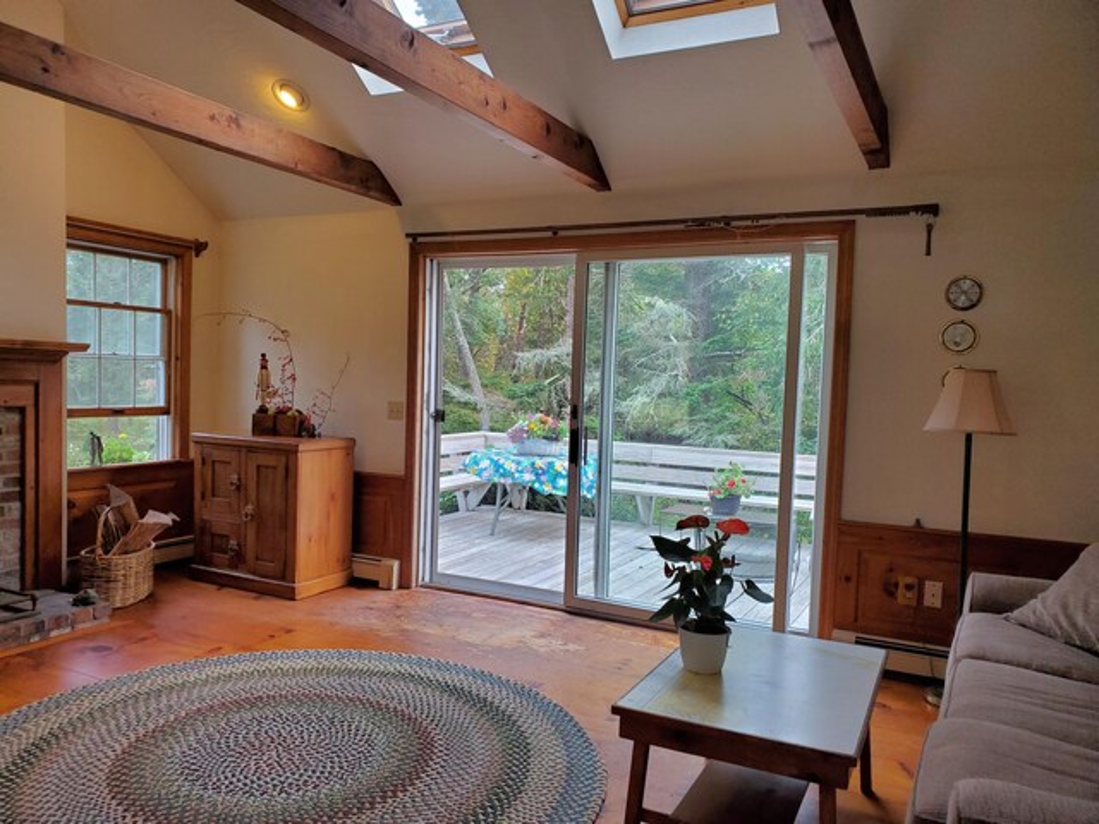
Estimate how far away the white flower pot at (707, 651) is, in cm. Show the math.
Edge pixels: (679, 648), (728, 648)
Actual span ≈ 14.0 cm
Apparent span = 728 - 679 = 49 px
Focal length ≈ 790 px
Depth = focal length × actual span / apparent span = 790 × 14.0 / 49 = 225.7 cm
